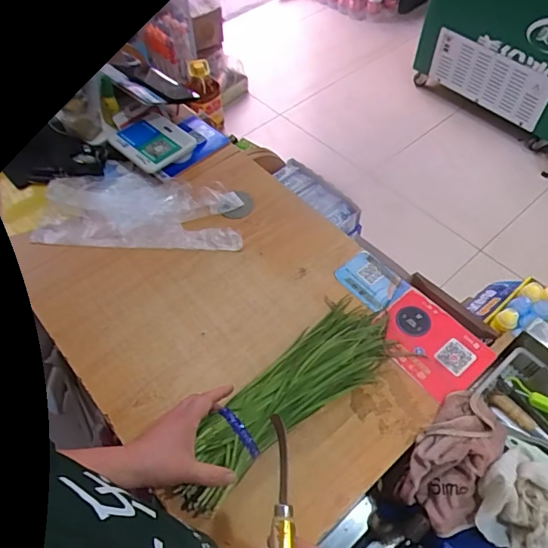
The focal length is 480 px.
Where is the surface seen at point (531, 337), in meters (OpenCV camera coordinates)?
(0.403, 0.100, 0.746)

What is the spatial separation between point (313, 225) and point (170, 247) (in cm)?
25.3

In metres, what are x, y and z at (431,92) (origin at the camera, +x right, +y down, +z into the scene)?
(0.837, -0.966, 2.537)

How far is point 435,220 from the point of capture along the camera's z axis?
2099 mm

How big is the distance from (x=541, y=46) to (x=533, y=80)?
14.6 cm

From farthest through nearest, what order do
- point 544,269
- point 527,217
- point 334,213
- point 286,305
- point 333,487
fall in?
point 527,217
point 544,269
point 334,213
point 286,305
point 333,487

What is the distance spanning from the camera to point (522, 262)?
1842mm

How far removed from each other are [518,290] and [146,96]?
0.81 meters

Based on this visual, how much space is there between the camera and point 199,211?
854 mm

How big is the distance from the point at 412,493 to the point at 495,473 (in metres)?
0.10

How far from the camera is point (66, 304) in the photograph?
752 millimetres

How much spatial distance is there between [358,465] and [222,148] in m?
0.63

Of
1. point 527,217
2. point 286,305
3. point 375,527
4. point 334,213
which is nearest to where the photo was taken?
point 375,527

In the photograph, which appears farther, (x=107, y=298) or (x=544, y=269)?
(x=544, y=269)

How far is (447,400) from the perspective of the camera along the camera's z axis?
2.123 ft

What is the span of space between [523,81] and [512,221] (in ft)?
2.17

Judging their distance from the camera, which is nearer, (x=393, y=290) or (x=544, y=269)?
(x=393, y=290)

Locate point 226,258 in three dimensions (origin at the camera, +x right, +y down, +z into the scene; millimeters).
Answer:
(-80, -26, 806)

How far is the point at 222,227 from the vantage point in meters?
0.83

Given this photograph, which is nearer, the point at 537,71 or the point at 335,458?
the point at 335,458

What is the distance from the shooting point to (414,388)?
66.5cm

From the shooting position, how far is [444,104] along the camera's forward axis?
248.8 centimetres

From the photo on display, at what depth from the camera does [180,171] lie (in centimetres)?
90.9
